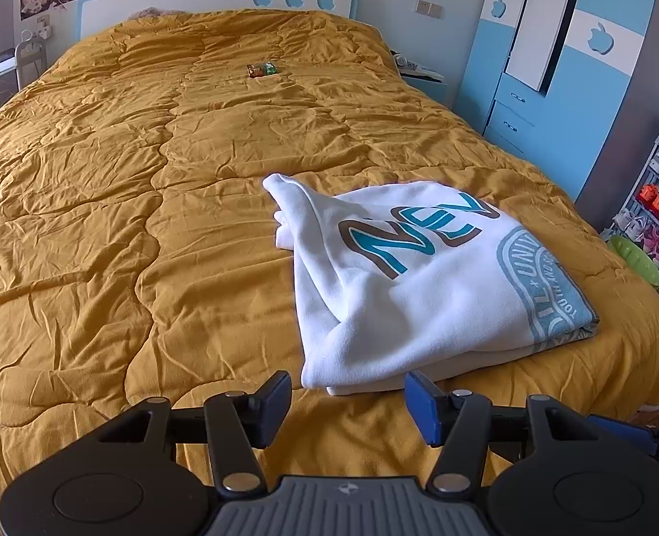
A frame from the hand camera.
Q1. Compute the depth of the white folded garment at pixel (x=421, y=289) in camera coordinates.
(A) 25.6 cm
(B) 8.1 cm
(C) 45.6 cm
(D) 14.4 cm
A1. (A)

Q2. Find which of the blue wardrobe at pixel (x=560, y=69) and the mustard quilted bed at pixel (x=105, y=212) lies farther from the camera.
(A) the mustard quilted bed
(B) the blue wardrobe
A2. (B)

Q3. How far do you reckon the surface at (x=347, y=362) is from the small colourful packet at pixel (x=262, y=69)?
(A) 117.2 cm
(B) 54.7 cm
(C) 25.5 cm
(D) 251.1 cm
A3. (A)

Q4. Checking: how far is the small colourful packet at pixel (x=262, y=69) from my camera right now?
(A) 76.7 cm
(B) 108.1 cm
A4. (B)

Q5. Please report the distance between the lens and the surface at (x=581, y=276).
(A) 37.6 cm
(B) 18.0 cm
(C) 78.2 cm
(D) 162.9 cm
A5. (A)

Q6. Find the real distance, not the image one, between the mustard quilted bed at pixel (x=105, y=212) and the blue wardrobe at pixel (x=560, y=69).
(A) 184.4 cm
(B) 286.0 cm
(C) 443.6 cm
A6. (A)

